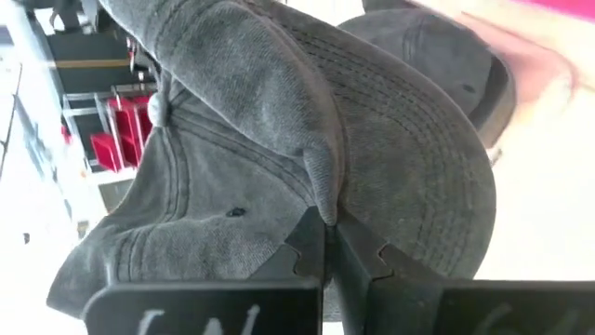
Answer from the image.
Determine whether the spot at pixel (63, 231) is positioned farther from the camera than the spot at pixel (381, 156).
Yep

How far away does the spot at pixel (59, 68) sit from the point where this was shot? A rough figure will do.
I'd estimate 359 centimeters.

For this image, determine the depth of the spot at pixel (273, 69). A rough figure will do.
It's about 11 centimeters away.

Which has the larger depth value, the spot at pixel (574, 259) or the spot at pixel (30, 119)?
The spot at pixel (30, 119) is further away.

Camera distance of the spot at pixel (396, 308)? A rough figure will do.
The spot at pixel (396, 308) sits about 5 centimeters away.

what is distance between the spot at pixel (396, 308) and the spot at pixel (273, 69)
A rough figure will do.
It's about 8 centimeters.

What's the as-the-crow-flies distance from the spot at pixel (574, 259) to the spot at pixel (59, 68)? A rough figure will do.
That's roughly 476 centimeters.

